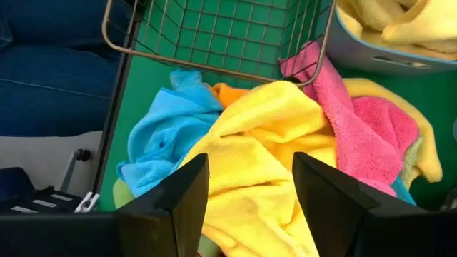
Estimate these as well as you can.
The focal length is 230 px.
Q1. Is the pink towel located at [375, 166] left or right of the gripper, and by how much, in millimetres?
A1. right: 144 mm

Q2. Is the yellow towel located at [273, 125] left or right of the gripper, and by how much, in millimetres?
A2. right: 31 mm

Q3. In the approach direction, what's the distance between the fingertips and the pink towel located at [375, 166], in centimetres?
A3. 11.7 cm

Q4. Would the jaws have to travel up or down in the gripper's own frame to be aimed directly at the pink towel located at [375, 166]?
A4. down

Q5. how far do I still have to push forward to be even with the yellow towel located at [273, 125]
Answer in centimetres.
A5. 10.6 cm

